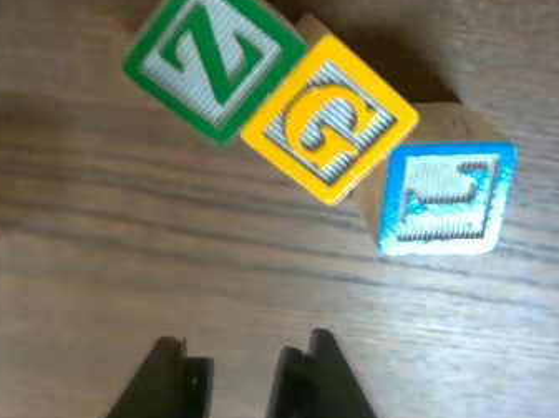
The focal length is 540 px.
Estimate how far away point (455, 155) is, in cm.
12.7
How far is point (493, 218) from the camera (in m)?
0.135
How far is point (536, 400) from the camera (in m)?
0.202
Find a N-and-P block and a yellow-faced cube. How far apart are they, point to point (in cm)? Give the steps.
N-and-P block: pixel (219, 48), depth ≈ 11.5 cm
Yellow-faced cube: pixel (334, 120), depth ≈ 12.2 cm
Difference across the image ≈ 3.0 cm
Depth difference = 12.2 - 11.5 = 0.7 cm
Straight-line distance = √(difference across the image² + depth difference²) = √(3.0² + 0.7²) = 3.1 cm
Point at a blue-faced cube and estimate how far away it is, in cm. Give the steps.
Pixel: (433, 196)
Edge pixels: (400, 254), (490, 127)
Size in the image = √((490 - 400)² + (254 - 127)²) = 156 px
Real size ≈ 3.9 cm
Depth = focal length × real size / size in the image = 540 × 3.9 / 156 = 13.5 cm
